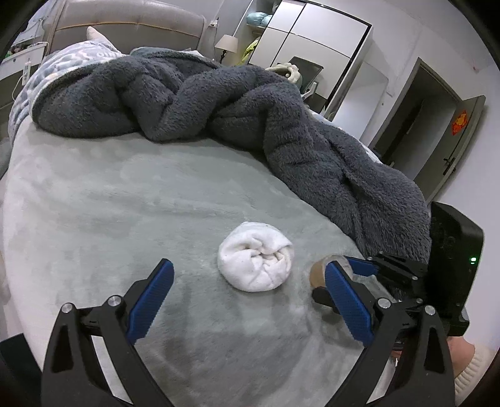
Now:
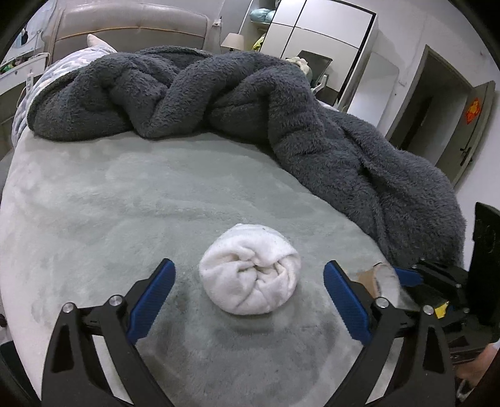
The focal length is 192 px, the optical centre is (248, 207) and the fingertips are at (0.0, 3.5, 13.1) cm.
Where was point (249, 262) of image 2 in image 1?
[257, 251]
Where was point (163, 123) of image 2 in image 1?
[171, 128]
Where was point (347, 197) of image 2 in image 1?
[330, 203]
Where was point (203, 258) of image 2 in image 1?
[223, 247]
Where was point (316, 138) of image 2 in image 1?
[306, 150]
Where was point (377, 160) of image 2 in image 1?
[357, 172]
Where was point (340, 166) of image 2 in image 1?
[325, 176]
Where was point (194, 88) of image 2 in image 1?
[202, 99]
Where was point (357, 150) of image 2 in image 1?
[341, 162]
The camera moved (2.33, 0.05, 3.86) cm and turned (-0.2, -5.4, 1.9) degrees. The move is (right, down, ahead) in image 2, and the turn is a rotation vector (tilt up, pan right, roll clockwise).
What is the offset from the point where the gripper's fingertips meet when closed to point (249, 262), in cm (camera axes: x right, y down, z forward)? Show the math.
Same point in image 1: (257, 251)
Lens distortion: small
Corrected for the turn = (257, 251) rotated by (0.2, 5.4, -1.9) degrees = (277, 250)
Disparity in x = 277 - 249 = 28 px
Pixels from centre = 277 - 248 = 29 px
Depth = (focal length × move right - pixels from centre × move ahead) / disparity = (192 × 2.33 - 29 × 3.86) / 28 = (447.36 - 111.94) / 28 = 335.42 / 28 = 12.0 cm
Right of the camera ≈ 0.0 cm
Down from the camera ≈ 3.6 cm
Offset = (right, down, depth) - fingertips = (0.0, 3.6, 12.0) - (0.0, 3.5, 13.1) = (0.0, 0.1, -1.1) cm
Between the fingers? yes
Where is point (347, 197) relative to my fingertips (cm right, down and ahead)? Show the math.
Same point in image 1: (330, 203)
Lens distortion: small
Corrected for the turn = (330, 203) rotated by (0.2, 5.4, -1.9) degrees = (352, 199)
Disparity in x = 352 - 347 = 5 px, too small to triangulate
Estimated depth ≈ 23.8 cm
Right of the camera ≈ 13.6 cm
Down from the camera ≈ -1.3 cm
Offset = (right, down, depth) - fingertips = (13.6, -1.3, 23.8) - (0.0, 3.5, 13.1) = (13.6, -4.8, 10.7) cm
Between the fingers? no
